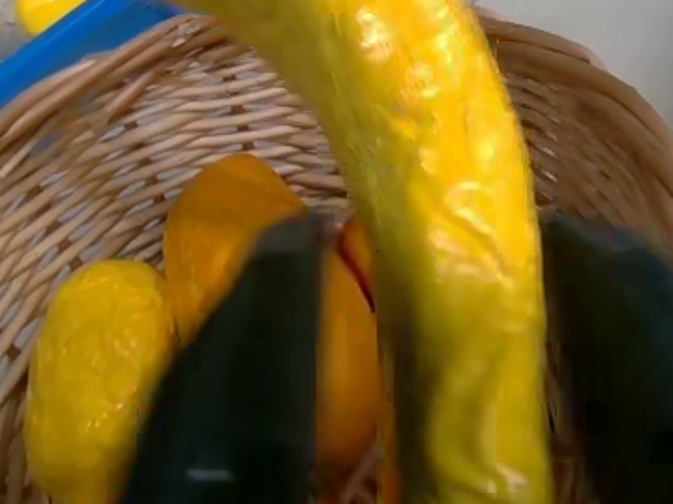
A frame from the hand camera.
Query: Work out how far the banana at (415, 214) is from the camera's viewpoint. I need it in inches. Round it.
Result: 3
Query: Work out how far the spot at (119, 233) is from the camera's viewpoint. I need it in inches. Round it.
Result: 10
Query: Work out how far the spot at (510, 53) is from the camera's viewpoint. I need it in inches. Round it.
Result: 8
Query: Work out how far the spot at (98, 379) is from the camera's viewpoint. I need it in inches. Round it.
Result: 8
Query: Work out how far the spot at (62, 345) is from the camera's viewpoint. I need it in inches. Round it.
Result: 9
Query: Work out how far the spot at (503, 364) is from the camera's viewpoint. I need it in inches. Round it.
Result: 3
